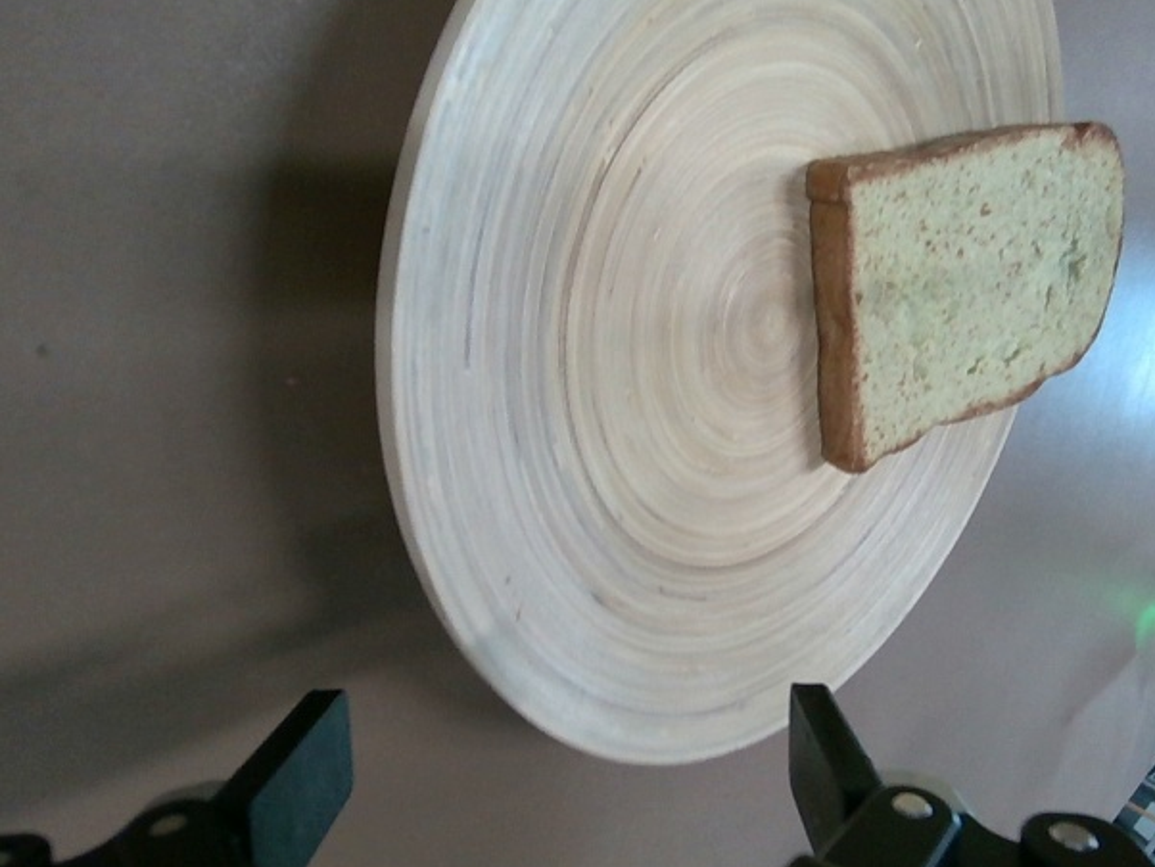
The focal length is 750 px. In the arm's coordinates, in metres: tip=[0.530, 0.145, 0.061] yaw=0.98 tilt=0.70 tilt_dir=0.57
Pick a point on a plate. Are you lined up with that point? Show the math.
Plate: at (634, 434)
Spot straight below the gripper: (502, 634)
Error right in the picture ≈ 0.065 m
Error up in the picture ≈ 0.031 m
Picture right, in the arm's axes = (cos(yaw), sin(yaw)) = (cos(0.98), sin(0.98)) = (0.557, 0.830)
Picture up, in the arm's axes = (-sin(yaw), cos(yaw)) = (-0.830, 0.557)
Move = error right × picture right + error up × picture up = 0.065 × (0.557, 0.830) + 0.031 × (-0.830, 0.557) = (0.010, 0.071) m
New position = tip + move = (0.530, 0.145) + (0.010, 0.071) = (0.540, 0.216) m
Length of the move = √(0.010² + 0.071²) = 0.072 m
Lined up (within 0.02 m)? 0.072 ≥ 0.02, so no
